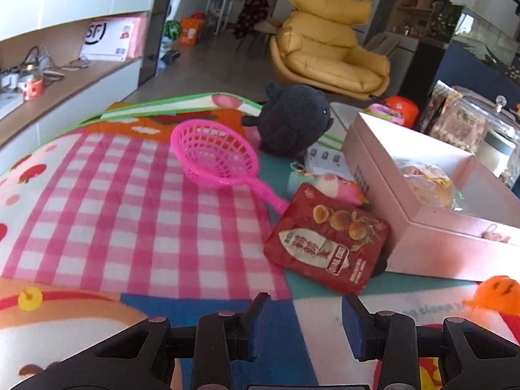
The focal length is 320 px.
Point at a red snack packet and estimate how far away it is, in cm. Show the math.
Pixel: (326, 240)
Edge pixels: (279, 218), (378, 263)
Size in the image = sqrt((378 - 279)**2 + (263 - 218)**2) = 109 px
Real size ~ 7.9 cm
Distance = focal length * real size / size in the image = 320 * 7.9 / 109 = 23.2 cm
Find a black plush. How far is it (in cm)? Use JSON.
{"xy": [295, 115], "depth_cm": 30.5}
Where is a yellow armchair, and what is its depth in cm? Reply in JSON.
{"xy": [330, 47], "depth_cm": 198.8}
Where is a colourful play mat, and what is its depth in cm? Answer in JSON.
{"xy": [104, 205], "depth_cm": 20.0}
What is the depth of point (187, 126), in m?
0.254
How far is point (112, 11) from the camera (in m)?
1.035
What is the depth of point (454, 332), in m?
0.082
